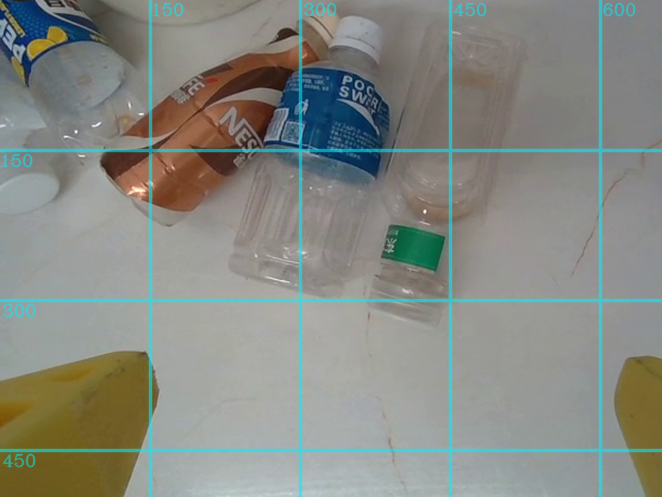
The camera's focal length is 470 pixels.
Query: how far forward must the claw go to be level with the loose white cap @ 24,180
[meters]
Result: 0.196
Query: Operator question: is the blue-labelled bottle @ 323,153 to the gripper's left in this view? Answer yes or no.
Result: yes
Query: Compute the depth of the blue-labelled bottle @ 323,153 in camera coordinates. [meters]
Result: 0.240
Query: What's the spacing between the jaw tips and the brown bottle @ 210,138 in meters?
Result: 0.199
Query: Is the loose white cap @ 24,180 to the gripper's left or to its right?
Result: left
